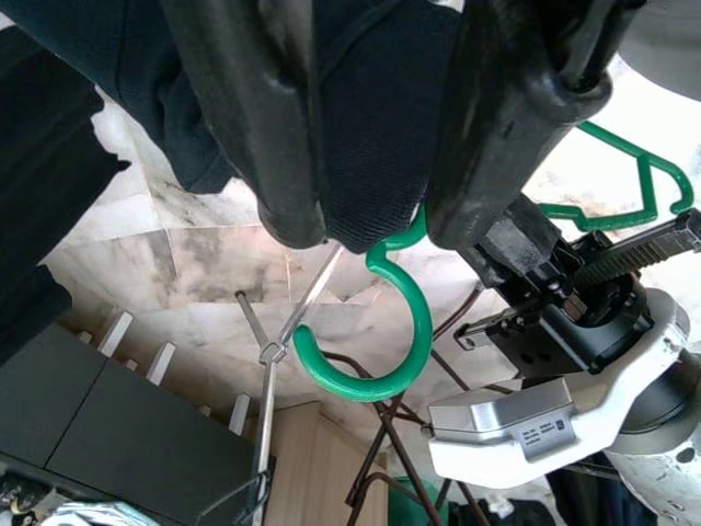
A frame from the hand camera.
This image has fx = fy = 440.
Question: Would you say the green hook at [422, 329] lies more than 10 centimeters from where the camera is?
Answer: yes

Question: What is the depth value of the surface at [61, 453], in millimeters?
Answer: Estimated at 1025 millimeters.

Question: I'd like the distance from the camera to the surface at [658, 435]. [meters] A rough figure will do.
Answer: Depth: 0.18 meters.

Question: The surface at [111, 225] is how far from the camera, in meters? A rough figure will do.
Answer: It's roughly 1.13 meters from the lens.

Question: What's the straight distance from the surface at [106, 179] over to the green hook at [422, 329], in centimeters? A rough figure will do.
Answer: Around 97 centimeters.

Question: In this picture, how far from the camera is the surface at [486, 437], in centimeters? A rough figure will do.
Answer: Somewhere near 14 centimeters.

